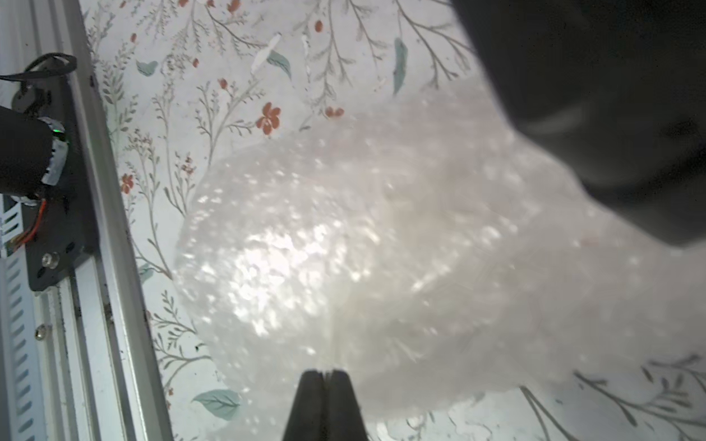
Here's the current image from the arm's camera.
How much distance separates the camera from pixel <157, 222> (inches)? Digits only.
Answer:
10.2
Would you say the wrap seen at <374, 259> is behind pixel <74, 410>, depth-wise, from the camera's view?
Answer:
No
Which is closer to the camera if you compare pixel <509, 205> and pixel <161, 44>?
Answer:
pixel <509, 205>
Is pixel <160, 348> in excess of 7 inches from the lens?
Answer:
Yes
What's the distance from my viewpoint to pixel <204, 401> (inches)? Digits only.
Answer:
8.8
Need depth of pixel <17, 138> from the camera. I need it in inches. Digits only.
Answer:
10.2
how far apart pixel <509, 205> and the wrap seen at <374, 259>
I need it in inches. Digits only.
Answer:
1.5
